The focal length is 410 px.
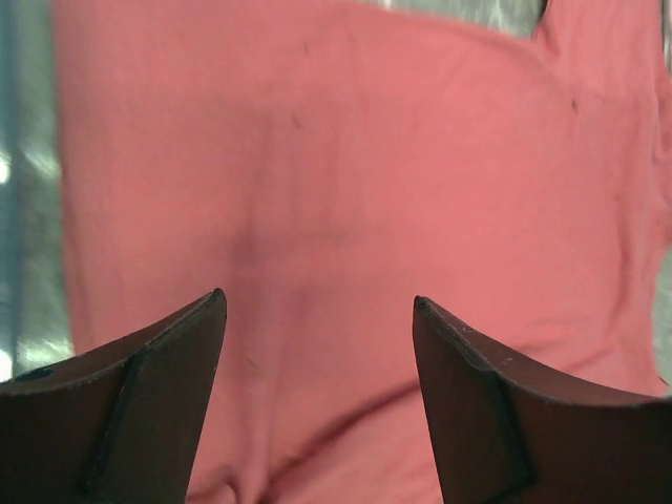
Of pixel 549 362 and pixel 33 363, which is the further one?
pixel 549 362

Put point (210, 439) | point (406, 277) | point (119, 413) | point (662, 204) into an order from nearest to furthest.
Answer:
point (119, 413), point (210, 439), point (406, 277), point (662, 204)

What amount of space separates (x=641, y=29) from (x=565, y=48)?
11.7 cm

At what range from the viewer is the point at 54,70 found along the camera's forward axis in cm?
23.8

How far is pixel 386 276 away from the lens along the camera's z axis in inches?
13.27

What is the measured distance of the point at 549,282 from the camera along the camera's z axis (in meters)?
0.411

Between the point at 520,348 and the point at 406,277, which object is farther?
the point at 520,348

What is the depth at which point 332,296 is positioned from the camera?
1.051 ft

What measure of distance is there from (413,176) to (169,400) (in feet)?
0.910

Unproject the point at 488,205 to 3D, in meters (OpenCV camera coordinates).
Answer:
(0.140, -0.045, 0.371)

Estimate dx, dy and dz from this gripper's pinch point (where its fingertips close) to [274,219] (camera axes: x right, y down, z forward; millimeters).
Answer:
(-37, -43, 147)

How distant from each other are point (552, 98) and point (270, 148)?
0.283 meters

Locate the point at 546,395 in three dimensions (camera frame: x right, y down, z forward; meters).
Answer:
(0.032, 0.021, 0.061)

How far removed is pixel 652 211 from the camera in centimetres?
46.7

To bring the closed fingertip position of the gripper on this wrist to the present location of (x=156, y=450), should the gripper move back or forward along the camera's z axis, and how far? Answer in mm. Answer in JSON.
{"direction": "back", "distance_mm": 55}

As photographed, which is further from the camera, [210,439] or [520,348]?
[520,348]

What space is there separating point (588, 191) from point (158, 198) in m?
0.410

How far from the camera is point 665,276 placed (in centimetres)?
48.8

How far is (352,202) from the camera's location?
319 mm

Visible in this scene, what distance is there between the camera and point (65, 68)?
0.786 feet

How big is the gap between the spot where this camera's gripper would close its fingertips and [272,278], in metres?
0.156

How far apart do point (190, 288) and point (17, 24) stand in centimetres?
17.9

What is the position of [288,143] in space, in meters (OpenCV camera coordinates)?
(-0.033, -0.080, 0.295)

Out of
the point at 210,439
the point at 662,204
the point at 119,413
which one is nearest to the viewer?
the point at 119,413

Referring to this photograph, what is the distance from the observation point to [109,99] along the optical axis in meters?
0.250

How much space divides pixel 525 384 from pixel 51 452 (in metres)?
0.076

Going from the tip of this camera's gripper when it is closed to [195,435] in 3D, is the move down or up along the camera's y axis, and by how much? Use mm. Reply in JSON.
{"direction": "down", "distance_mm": 36}
